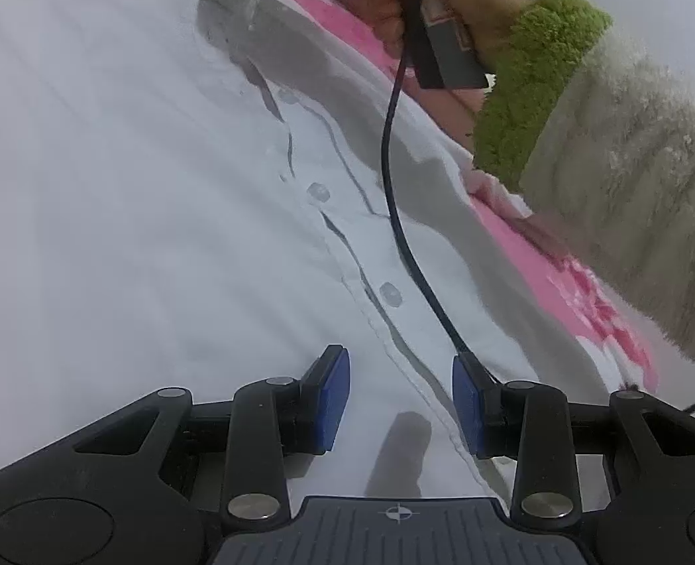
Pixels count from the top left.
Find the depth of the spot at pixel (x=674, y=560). I'd say 49 mm.
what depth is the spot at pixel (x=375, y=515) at Estimated at 67 mm.
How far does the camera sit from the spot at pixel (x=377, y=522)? It's roughly 65 mm from the lens.
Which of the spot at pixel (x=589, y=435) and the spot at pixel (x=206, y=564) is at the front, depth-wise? The spot at pixel (x=206, y=564), I think.
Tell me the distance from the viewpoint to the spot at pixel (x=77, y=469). I'd estimate 71 mm.
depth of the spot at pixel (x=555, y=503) About 66 mm from the camera.
